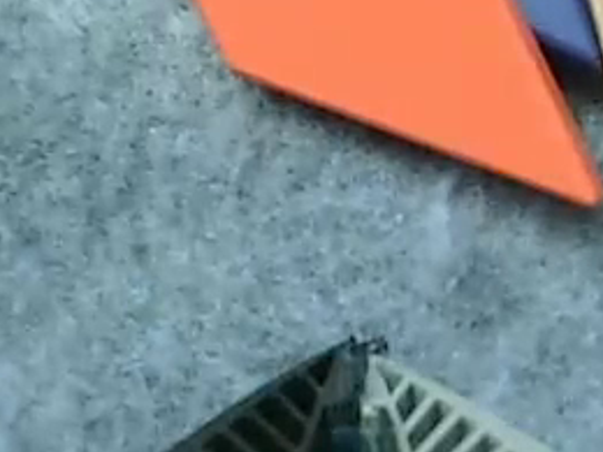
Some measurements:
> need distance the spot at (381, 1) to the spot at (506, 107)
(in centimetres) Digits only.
1.9
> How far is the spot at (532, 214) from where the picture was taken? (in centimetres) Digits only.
12.6
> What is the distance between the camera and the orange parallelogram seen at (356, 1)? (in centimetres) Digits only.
11.9
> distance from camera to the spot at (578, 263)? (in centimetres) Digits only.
12.4
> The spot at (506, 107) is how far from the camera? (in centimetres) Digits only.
11.4
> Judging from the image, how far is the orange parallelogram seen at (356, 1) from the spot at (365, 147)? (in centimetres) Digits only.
2.0
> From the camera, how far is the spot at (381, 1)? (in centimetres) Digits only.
11.7
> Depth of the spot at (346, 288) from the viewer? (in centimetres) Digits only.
13.1
